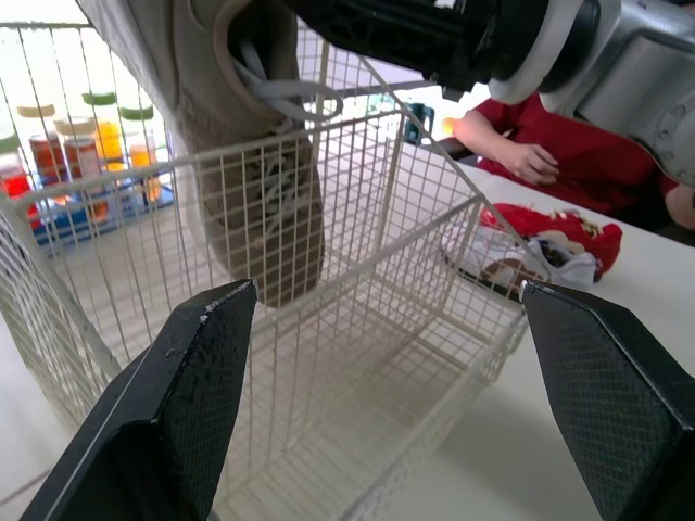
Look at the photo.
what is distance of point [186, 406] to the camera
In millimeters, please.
62 mm
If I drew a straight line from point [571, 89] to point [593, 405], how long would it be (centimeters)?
14.4 cm
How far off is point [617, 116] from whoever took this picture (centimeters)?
17.5 cm
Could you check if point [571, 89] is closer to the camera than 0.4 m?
yep
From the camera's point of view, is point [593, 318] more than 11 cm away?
nope
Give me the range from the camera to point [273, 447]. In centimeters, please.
28.2 cm
